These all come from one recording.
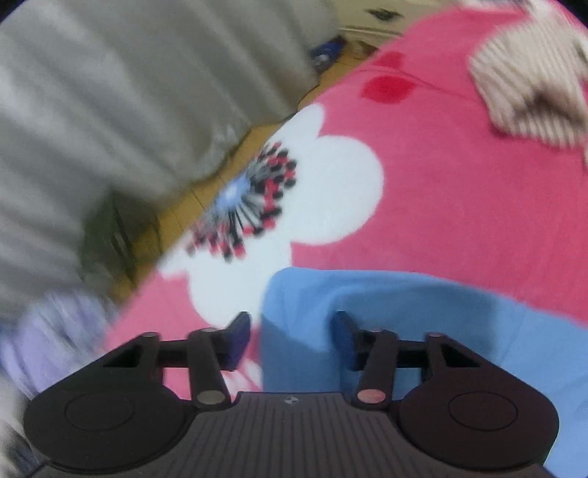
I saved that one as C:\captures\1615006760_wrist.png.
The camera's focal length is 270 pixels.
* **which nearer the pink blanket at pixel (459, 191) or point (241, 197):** the pink blanket at pixel (459, 191)
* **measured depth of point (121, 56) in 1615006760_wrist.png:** 57.8 cm
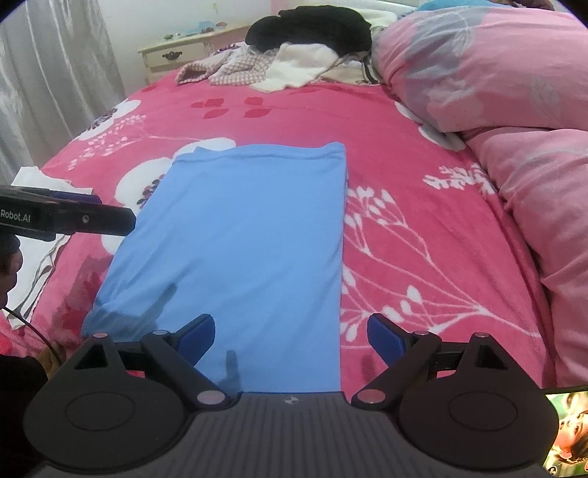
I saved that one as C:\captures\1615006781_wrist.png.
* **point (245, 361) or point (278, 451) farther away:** point (245, 361)
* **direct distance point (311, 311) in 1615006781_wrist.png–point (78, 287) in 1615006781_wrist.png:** 27.0 cm
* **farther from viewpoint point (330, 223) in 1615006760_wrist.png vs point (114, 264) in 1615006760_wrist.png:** point (114, 264) in 1615006760_wrist.png
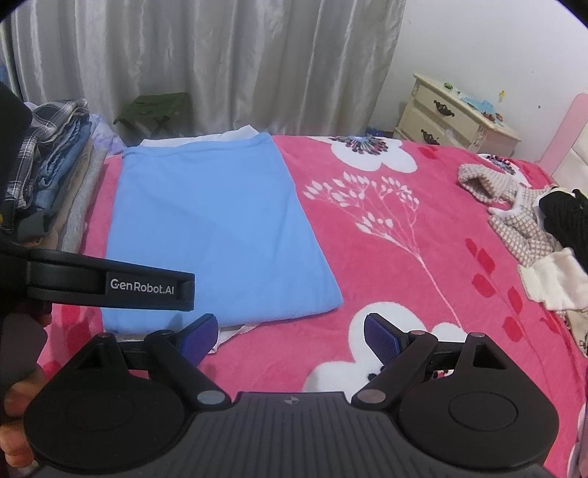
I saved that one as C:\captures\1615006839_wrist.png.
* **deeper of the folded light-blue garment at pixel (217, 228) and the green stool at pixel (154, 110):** the green stool
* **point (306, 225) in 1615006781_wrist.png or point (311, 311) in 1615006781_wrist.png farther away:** point (306, 225) in 1615006781_wrist.png
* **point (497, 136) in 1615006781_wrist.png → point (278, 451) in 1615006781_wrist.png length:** 38.1 cm
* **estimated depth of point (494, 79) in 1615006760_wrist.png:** 15.4 cm
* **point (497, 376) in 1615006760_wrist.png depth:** 5.6 cm
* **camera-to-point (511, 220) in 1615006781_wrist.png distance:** 24.2 cm
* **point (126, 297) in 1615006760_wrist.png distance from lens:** 109.3 cm
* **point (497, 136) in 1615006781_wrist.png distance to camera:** 25.1 cm
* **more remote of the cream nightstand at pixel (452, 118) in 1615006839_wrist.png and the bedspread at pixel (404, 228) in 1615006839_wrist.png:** the cream nightstand
